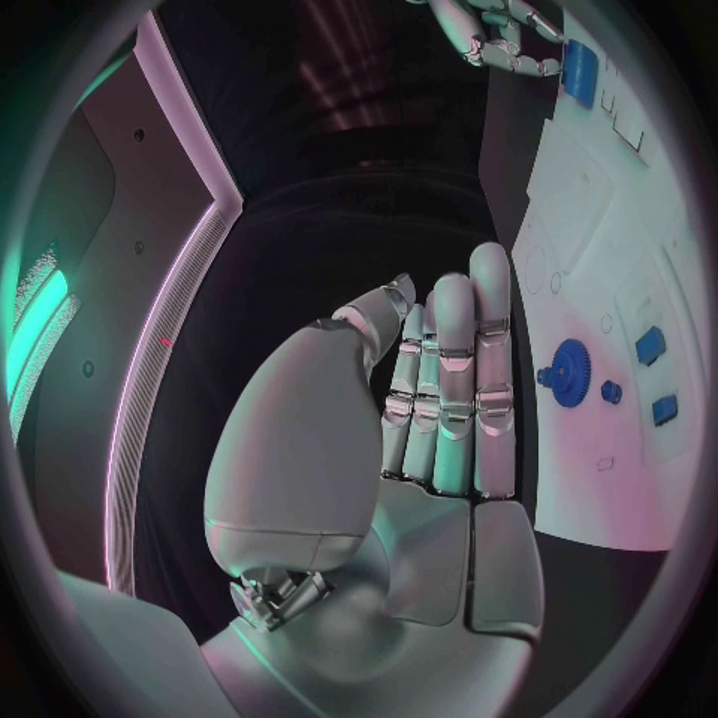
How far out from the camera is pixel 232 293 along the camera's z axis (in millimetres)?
893

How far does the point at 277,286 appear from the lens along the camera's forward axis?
79.8cm

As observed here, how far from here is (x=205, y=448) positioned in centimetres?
68.1

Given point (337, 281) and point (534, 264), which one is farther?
point (337, 281)

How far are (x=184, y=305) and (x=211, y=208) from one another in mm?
640

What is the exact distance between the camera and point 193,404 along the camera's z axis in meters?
0.75

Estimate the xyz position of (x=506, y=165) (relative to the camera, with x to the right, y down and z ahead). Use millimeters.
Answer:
(316, -338, 288)

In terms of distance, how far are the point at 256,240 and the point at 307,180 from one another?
45.4 centimetres

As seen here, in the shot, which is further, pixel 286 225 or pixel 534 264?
pixel 286 225

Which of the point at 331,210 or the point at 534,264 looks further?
the point at 331,210

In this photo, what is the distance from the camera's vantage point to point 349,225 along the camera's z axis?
2.625 feet

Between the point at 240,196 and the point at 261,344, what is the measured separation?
1300mm

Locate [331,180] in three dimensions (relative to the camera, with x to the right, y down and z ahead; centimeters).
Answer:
(-16.7, -83.1, 98.5)

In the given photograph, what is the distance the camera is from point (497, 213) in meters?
0.37

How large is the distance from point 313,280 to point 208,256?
99.2cm

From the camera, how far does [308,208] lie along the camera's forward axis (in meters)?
0.93

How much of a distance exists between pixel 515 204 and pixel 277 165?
152.0cm

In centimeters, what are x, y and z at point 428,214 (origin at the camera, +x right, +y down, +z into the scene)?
(28.2, -48.2, 72.6)

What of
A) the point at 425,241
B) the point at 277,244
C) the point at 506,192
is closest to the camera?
the point at 506,192

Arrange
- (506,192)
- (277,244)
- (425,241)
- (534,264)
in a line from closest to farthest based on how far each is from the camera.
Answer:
(534,264)
(506,192)
(425,241)
(277,244)

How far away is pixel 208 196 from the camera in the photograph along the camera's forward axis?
107.1 cm

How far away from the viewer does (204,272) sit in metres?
1.08

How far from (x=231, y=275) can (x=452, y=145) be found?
134.2 centimetres
